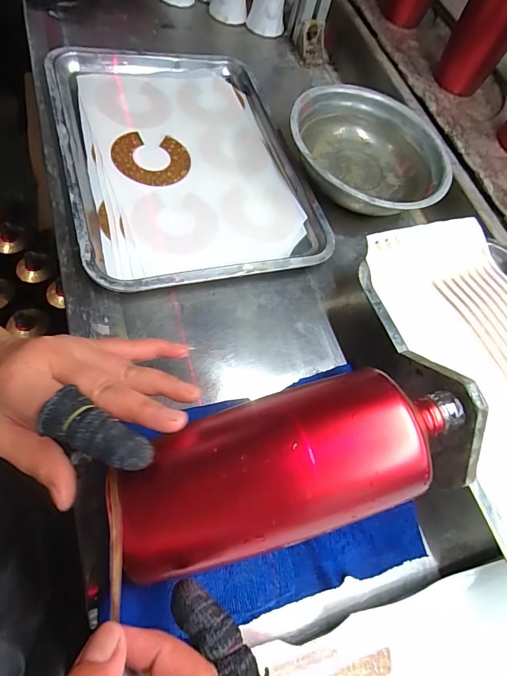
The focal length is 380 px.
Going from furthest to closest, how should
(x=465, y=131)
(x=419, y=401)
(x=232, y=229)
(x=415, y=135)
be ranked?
(x=465, y=131)
(x=415, y=135)
(x=232, y=229)
(x=419, y=401)

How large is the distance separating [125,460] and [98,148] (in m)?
0.36

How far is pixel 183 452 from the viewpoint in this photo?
0.21m

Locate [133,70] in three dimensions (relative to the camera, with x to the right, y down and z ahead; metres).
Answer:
(-0.152, -0.337, 0.485)

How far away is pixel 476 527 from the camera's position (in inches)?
13.09

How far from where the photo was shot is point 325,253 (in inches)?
16.07

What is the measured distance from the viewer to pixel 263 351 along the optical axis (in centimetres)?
36.5

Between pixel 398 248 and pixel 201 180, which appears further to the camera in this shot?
pixel 201 180

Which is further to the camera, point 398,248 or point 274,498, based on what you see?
point 398,248

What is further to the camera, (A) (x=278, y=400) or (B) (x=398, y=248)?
(B) (x=398, y=248)

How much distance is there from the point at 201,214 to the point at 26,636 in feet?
1.28

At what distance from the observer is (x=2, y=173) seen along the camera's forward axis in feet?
3.93

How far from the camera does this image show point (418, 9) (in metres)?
0.67

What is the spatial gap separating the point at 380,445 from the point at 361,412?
0.02 meters

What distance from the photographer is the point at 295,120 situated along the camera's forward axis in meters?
0.44

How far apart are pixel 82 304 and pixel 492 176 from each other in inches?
21.43

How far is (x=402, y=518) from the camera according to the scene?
317 millimetres

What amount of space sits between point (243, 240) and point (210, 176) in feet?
0.30

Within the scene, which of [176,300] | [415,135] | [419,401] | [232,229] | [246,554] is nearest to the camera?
[246,554]

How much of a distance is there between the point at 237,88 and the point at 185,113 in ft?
0.32

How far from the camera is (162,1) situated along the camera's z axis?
1.954ft

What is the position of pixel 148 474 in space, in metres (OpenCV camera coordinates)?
(-0.057, 0.074, 0.208)

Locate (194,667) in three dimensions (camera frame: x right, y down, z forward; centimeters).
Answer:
(-2.3, 13.1, 15.3)
